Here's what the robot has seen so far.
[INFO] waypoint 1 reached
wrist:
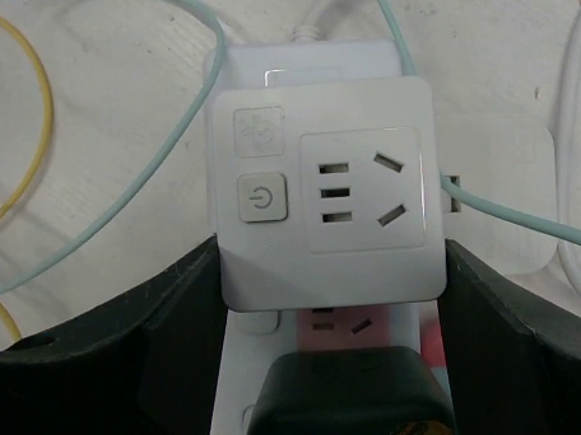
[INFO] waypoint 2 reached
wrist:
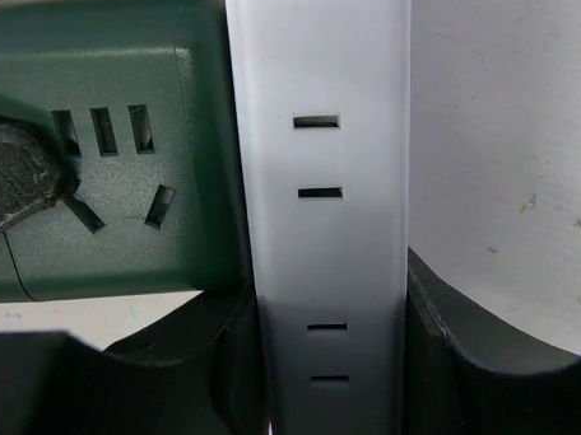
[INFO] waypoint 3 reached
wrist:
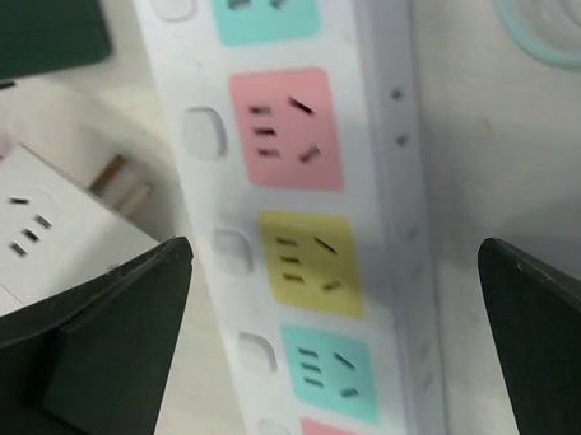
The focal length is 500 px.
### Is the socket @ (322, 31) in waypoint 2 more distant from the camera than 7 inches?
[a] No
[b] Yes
a

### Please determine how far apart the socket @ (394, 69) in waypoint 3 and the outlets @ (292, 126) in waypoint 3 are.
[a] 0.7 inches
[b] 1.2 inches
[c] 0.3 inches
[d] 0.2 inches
b

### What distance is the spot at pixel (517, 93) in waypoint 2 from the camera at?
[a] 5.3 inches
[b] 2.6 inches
a

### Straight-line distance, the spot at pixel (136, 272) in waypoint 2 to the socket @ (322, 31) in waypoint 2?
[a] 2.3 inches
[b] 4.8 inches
a

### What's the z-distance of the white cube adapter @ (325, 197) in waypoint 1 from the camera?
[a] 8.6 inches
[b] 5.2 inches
b

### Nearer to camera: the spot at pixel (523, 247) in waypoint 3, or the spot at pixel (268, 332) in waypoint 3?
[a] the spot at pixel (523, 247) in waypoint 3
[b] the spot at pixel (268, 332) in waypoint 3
a

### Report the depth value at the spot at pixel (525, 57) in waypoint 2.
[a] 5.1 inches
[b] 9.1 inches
a

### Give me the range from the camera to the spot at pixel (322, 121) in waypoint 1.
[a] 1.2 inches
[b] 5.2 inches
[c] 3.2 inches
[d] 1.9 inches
b

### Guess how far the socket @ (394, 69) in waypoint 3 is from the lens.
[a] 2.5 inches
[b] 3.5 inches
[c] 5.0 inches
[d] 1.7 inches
c

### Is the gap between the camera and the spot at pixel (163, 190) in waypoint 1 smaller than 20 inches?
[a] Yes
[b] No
a

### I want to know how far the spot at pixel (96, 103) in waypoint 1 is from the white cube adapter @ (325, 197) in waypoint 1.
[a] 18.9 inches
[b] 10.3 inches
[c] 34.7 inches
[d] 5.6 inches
d

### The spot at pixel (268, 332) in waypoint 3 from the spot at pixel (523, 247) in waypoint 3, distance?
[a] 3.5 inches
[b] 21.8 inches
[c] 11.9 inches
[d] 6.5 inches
a

